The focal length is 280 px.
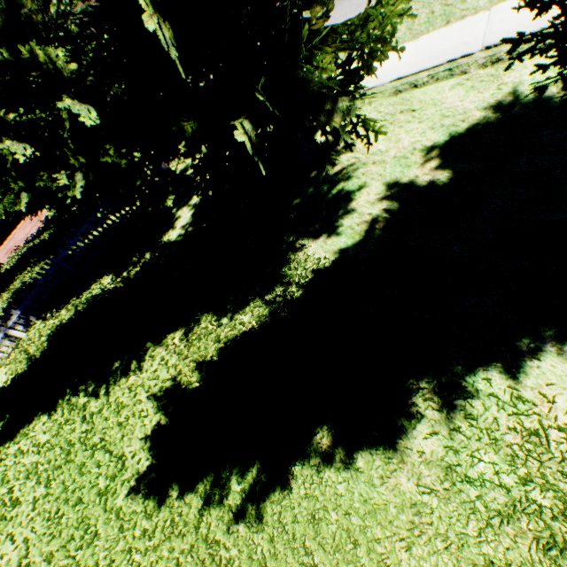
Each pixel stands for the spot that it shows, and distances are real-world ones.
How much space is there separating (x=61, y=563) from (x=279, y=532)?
12.7ft

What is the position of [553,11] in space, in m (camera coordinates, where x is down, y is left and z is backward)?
(-4.40, -4.37, -4.60)

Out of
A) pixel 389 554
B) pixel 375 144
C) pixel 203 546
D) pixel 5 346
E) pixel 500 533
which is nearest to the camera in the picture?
pixel 500 533

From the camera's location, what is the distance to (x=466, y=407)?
294cm

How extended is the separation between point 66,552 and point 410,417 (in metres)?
5.50

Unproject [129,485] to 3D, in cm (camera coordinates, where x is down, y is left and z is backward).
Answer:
(314, 240, -442)

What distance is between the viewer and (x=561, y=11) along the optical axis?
3211 mm

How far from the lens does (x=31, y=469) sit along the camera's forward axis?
18.9ft

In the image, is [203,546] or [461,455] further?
[203,546]

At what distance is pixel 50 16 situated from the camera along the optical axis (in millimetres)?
6391

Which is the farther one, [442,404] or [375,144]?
[375,144]

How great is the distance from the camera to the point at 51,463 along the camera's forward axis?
554 cm

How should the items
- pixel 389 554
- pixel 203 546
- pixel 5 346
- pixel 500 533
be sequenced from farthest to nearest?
pixel 5 346, pixel 203 546, pixel 389 554, pixel 500 533

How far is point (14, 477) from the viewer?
19.4 ft

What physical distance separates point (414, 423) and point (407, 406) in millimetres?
218

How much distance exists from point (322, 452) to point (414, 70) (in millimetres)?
7198

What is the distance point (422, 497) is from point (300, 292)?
317cm

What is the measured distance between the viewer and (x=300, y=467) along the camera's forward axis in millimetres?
3395

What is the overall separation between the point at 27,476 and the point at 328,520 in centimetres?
631

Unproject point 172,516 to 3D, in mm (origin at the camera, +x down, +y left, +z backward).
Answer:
(3159, 1504, -3836)

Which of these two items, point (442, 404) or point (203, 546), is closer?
point (442, 404)

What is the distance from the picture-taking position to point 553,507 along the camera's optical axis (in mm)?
2287

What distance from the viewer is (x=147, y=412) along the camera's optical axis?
200 inches
